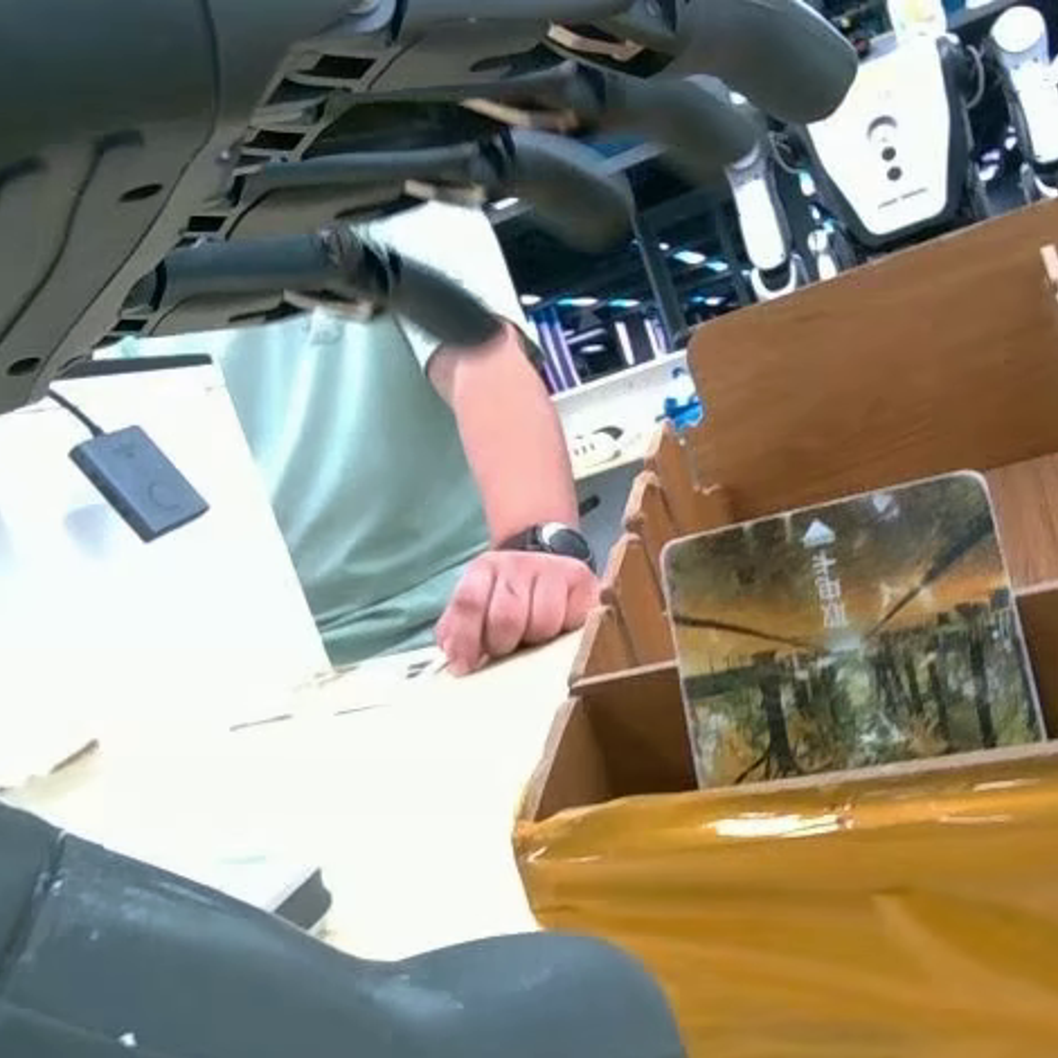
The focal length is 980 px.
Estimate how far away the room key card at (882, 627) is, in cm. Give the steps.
Actual size: about 5.3 cm
Endpoints: (678, 664), (1013, 604)
Size in pixels = sqrt((1013 - 678)^2 + (664 - 604)^2) = 340 px
Distance = focal length * actual size / size in pixels = 980 * 5.3 / 340 = 15.3 cm
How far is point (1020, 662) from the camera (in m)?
0.141
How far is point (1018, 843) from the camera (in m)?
0.120
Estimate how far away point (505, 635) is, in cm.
60.0
